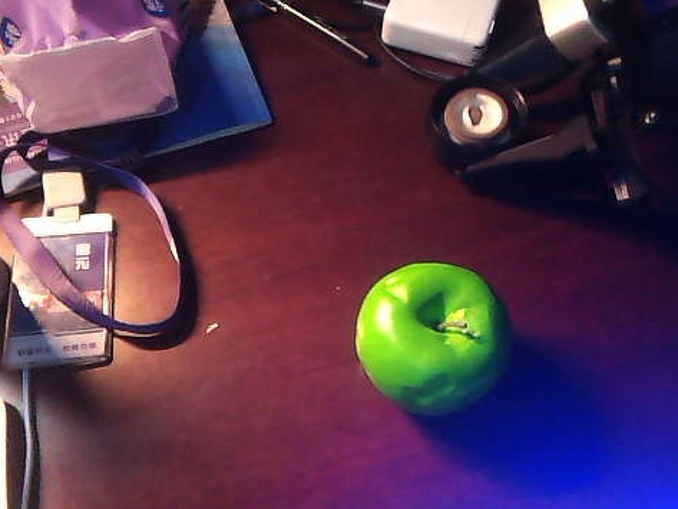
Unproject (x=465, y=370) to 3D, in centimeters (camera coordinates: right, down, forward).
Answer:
(6.0, 5.5, 30.8)

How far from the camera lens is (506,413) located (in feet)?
1.217

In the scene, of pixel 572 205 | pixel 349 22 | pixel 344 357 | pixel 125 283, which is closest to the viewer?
pixel 344 357

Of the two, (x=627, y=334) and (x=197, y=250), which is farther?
(x=197, y=250)

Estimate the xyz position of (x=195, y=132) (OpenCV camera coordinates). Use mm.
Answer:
(-103, -87, 468)

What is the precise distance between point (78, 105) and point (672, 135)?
41.0 centimetres

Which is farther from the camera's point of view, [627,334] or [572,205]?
[572,205]

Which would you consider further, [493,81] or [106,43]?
[493,81]

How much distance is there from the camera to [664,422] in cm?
36.9

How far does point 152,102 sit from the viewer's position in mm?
443

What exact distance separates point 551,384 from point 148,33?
1.054 ft

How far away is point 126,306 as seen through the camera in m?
0.406

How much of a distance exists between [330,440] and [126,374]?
127 mm

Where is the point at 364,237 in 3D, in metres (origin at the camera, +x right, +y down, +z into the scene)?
(0.017, -0.011, 0.431)

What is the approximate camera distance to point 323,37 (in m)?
0.524

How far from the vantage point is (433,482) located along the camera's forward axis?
1.155 feet

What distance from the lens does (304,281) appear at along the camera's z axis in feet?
1.360

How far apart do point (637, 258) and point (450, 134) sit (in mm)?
144

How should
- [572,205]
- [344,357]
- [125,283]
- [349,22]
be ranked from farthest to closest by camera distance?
[349,22], [572,205], [125,283], [344,357]

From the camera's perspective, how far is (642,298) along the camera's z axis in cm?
40.8

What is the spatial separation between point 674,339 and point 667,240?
71 mm

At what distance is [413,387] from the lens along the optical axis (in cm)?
31.7

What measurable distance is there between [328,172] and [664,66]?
0.696ft
